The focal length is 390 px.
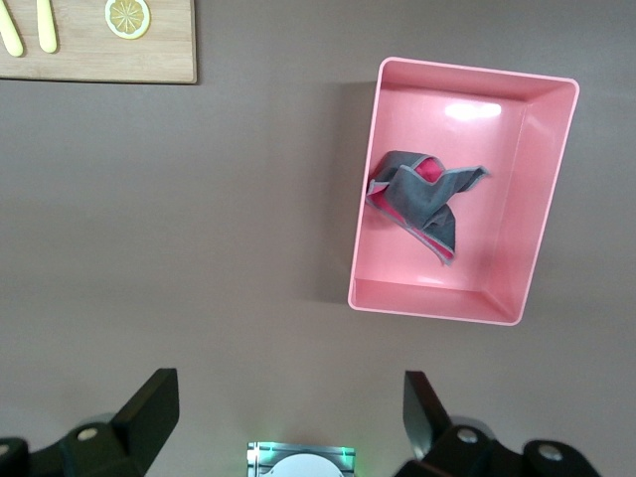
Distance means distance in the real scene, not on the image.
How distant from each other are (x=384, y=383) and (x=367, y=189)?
335mm

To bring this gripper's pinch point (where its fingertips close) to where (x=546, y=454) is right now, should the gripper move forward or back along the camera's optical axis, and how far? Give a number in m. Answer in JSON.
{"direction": "back", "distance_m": 0.068}

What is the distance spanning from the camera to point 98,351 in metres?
0.651

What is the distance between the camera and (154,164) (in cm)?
57.8

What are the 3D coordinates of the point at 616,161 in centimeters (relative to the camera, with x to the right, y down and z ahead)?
(44.3, -11.8, 57.0)

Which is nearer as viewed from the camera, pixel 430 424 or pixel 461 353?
pixel 430 424

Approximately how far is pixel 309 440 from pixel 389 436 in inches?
5.63

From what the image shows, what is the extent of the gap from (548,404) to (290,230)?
0.543m

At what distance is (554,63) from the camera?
1.771ft

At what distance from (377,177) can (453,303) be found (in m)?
0.218

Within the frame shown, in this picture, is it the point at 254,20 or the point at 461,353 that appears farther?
the point at 461,353

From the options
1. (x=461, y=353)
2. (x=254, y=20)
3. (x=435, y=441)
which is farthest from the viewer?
(x=461, y=353)

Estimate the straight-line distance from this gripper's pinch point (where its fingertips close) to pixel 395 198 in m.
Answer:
0.400

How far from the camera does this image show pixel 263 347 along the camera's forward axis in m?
0.646

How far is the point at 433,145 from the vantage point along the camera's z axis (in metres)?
0.569

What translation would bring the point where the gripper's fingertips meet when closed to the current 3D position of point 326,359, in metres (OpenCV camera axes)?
(0.021, 0.142, 0.487)

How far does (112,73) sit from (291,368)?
52.9 centimetres

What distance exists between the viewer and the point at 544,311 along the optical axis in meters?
0.627

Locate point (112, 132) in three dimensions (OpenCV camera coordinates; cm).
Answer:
(-30.9, -16.0, 56.7)

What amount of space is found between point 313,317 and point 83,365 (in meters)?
0.407

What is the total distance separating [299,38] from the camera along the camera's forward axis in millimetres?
536

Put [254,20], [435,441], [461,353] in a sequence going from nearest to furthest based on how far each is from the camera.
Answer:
[435,441], [254,20], [461,353]

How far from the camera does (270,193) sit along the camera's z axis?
1.925 ft

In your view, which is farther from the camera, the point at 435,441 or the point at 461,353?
the point at 461,353

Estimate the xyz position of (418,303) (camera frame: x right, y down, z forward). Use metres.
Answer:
(0.141, 0.091, 0.553)

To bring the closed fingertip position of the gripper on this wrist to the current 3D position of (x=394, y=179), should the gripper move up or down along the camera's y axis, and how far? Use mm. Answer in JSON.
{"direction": "up", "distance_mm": 143}

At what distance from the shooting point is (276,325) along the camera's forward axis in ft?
2.088
